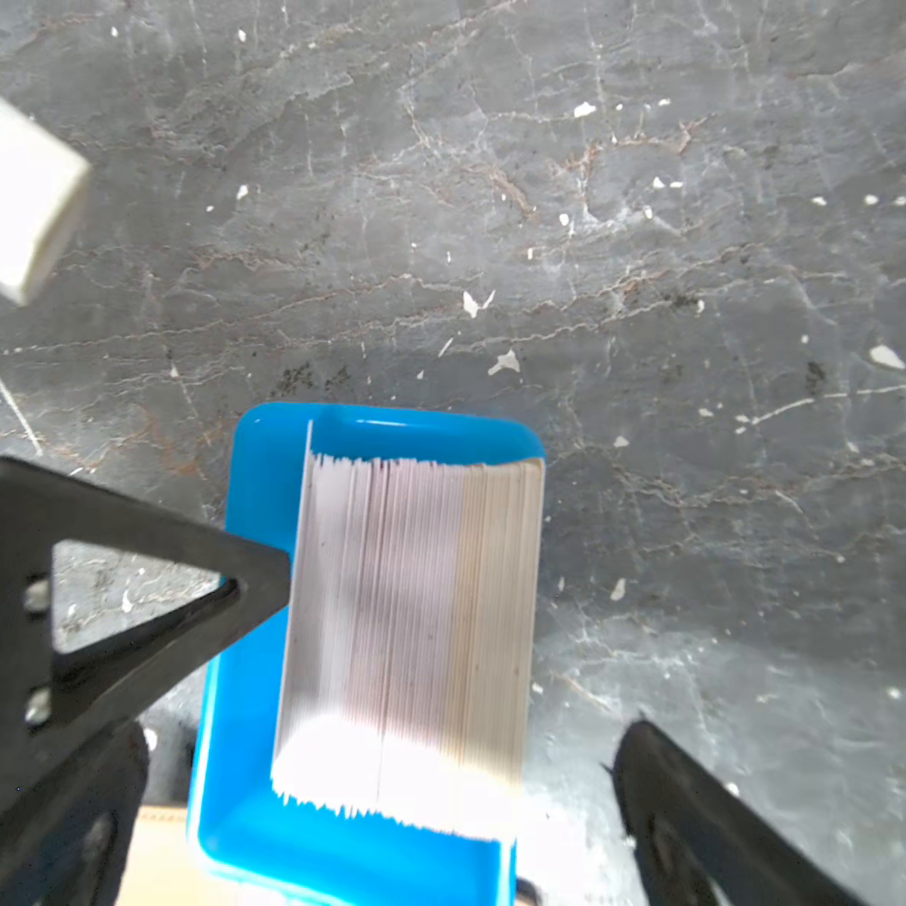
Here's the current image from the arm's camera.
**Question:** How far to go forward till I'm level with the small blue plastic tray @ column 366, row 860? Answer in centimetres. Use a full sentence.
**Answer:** Projected onto the approach axis, the distance from the fingertips to the small blue plastic tray comes to 2.1 centimeters.

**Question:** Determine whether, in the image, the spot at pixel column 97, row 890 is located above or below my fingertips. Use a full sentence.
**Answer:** The spot at pixel column 97, row 890 appears below the fingertips in the image.

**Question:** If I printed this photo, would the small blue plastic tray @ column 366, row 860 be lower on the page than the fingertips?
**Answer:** Yes.

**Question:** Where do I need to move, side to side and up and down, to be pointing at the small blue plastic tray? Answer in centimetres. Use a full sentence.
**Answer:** The planar move that aligns the end effector with the small blue plastic tray is 0.7 centimeters left and 7.8 centimeters down.

